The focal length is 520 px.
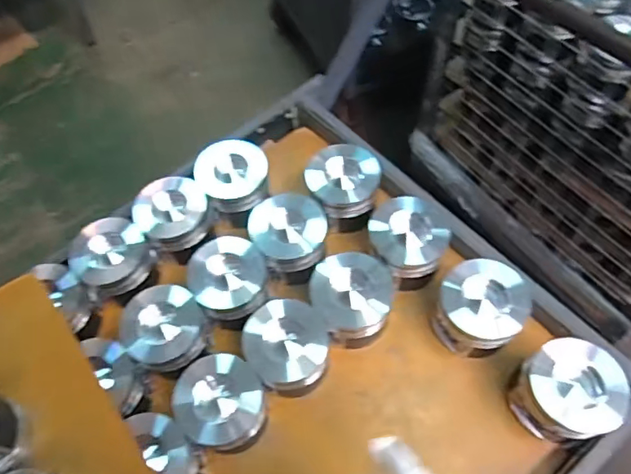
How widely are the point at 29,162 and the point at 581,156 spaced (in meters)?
1.703

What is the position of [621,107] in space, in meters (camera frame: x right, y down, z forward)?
(0.541, -0.229, 0.952)

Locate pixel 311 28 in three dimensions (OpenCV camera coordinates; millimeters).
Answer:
(-15, -719, 1797)

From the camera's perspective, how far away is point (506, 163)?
129.4cm

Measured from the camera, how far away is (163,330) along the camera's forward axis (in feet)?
2.382

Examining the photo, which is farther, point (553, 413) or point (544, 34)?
point (544, 34)

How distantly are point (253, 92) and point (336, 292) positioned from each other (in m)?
1.483

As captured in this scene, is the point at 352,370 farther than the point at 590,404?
Yes

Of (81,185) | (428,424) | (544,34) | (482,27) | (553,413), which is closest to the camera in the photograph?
(553,413)

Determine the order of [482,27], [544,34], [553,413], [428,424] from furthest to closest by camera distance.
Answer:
1. [482,27]
2. [544,34]
3. [428,424]
4. [553,413]

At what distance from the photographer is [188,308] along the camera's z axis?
77.1 centimetres

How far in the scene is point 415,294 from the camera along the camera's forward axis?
81.1 cm

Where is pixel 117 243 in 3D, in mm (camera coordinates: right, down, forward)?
(-306, 10, 790)

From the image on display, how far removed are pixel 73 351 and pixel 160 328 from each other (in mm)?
120

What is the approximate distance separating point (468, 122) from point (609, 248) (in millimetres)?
433

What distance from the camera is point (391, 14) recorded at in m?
1.570

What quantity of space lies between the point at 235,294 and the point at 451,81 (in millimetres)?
846

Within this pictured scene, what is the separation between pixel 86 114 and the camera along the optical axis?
1828 millimetres

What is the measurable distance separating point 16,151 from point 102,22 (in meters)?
0.671

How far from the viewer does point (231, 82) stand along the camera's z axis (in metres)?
2.012

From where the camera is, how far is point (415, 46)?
5.209 feet

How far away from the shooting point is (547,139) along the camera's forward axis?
1153mm

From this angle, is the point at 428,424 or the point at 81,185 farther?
the point at 81,185
